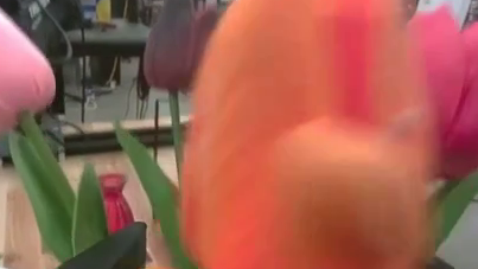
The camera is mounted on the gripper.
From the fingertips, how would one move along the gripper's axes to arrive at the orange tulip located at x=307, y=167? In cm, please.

0.6 to the right; 3.5 up; 3.9 back

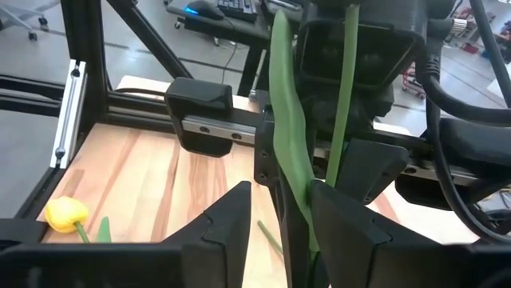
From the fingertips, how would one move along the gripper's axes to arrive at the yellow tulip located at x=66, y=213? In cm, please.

21.5 to the left; 11.0 down; 13.7 forward

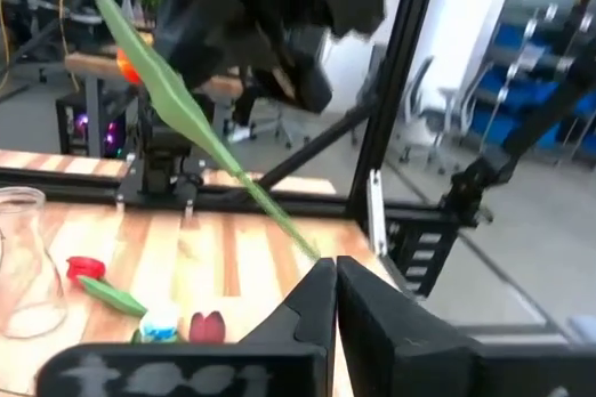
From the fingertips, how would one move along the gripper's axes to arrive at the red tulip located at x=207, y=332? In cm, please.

11.0 to the left; 19.0 down; 21.1 forward

